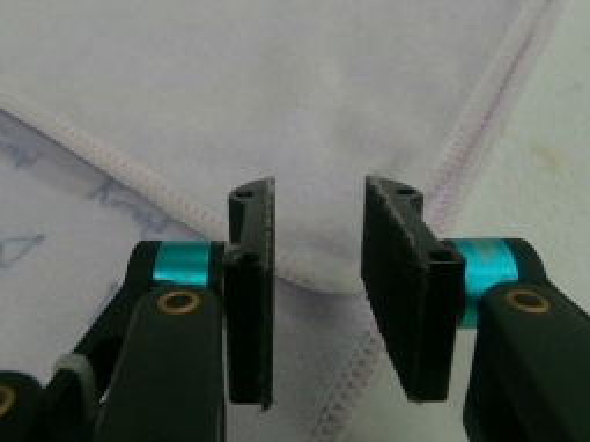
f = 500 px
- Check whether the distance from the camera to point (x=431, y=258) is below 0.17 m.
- Yes.
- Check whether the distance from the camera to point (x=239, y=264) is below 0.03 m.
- No.
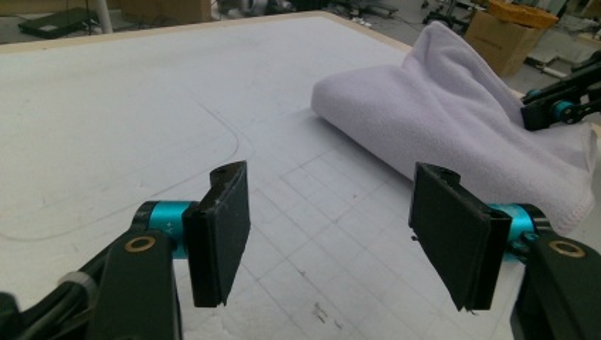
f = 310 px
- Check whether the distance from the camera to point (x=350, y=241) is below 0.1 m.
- No.
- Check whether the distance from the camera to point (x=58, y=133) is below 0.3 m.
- Yes.
